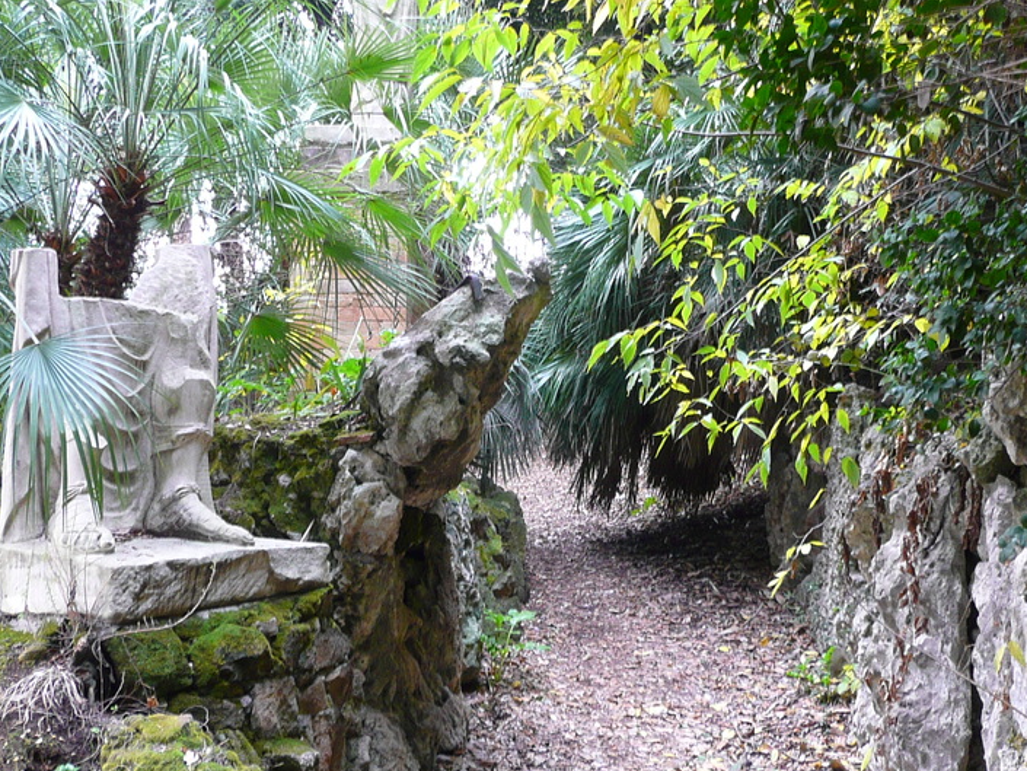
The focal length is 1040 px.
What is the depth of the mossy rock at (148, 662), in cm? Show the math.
Opposite edges: (112, 662), (190, 662)
True span: about 30.2 cm
Apparent span = 190 - 112 = 78 px
Depth = focal length * true span / apparent span = 1040 * 30.2 / 78 = 402.7 cm
